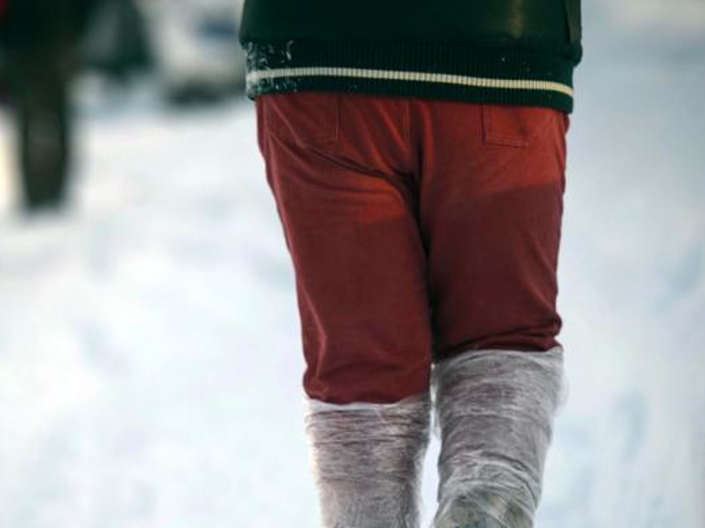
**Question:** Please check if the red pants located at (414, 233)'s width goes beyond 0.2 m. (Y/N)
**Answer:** Y

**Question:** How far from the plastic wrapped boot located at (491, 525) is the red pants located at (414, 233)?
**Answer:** 0.38 m

